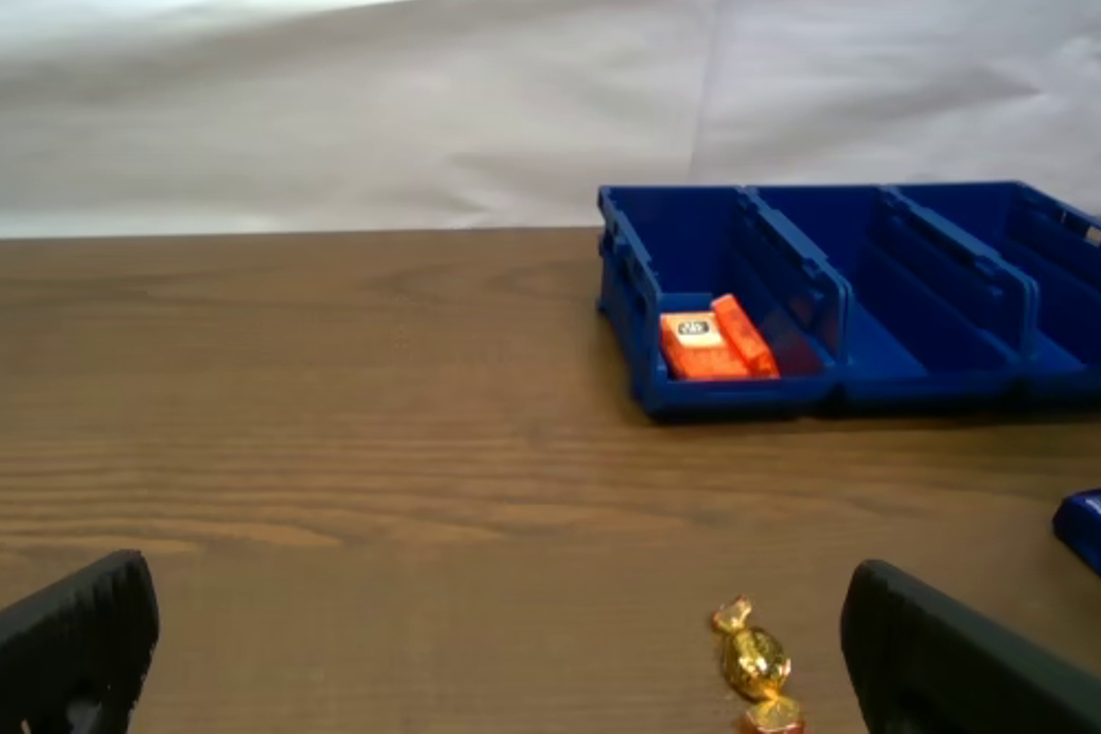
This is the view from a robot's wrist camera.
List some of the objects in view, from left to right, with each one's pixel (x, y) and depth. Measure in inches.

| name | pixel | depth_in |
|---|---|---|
| orange snack package | [694, 347] | 15.6 |
| orange snack package | [745, 340] | 15.5 |
| gold wrapped candy | [751, 660] | 10.2 |

